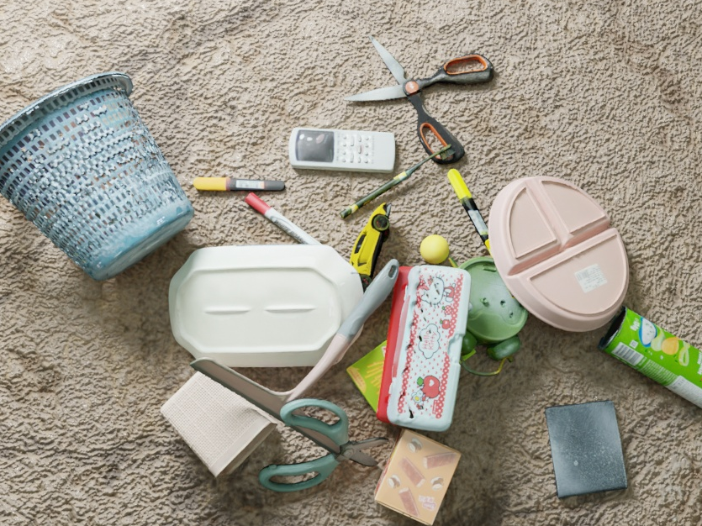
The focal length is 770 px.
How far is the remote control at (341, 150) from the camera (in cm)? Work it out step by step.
Edges: (288, 147), (395, 153)
Physical size across the line of sight ≈ 15.1 cm
Apparent size = √((395 − 288)² + (153 − 147)²) = 107 px
Distance from the camera = focal length × physical size ÷ apparent size = 770 × 15.1 ÷ 107 = 108.7 cm
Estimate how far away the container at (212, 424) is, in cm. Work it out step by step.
Edges: (183, 385), (251, 453)
Physical size across the line of sight ≈ 12.1 cm
Apparent size = √((251 − 183)² + (453 − 385)²) = 96 px
Distance from the camera = focal length × physical size ÷ apparent size = 770 × 12.1 ÷ 96 = 97.1 cm
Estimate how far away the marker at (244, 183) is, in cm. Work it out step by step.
Edges: (193, 184), (284, 184)
Physical size across the line of sight ≈ 12.8 cm
Apparent size = 284 − 193 = 91 px
Distance from the camera = focal length × physical size ÷ apparent size = 770 × 12.8 ÷ 91 = 108.3 cm
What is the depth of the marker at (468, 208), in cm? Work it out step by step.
Edges: (448, 171), (489, 243)
Physical size across the line of sight ≈ 11.8 cm
Apparent size = √((489 − 448)² + (243 − 171)²) = 83 px
Distance from the camera = focal length × physical size ÷ apparent size = 770 × 11.8 ÷ 83 = 109.5 cm
